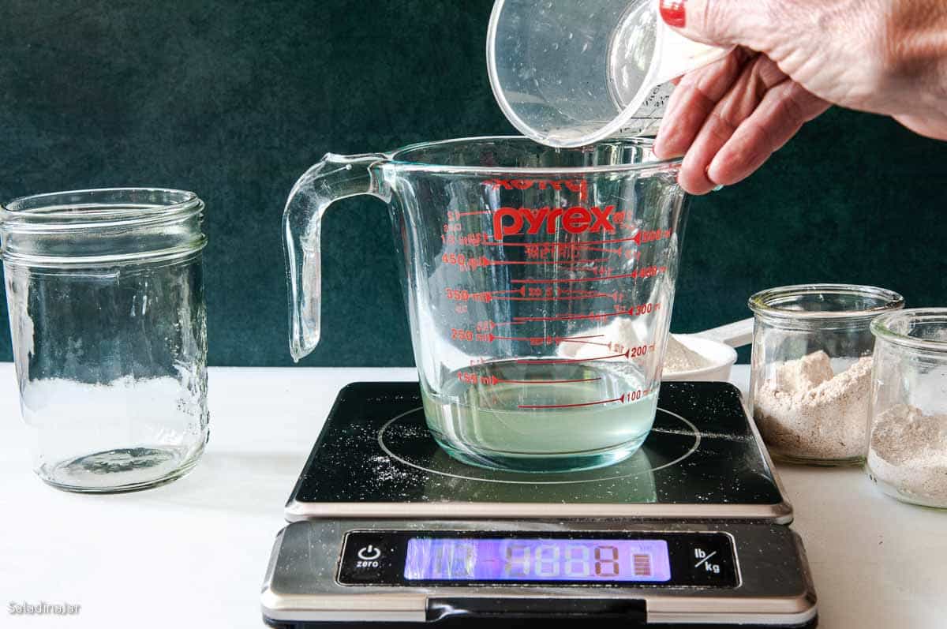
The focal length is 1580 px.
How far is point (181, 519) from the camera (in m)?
0.545
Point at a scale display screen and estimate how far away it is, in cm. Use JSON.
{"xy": [537, 559], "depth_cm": 47.1}
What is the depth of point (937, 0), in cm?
47.5
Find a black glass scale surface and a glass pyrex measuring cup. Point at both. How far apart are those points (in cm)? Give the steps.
Black glass scale surface: at (441, 485), depth: about 51.2 cm
Glass pyrex measuring cup: at (516, 288), depth: about 51.6 cm
Difference in the image plane: about 6.8 cm
Depth difference = 51.6 - 51.2 = 0.4 cm
Distance = sqrt(difference in the image plane^2 + depth difference^2) = sqrt(6.8^2 + 0.4^2) = 6.8 cm
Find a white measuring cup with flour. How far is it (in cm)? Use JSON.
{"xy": [682, 350], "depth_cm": 65.5}
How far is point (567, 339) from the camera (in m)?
0.527
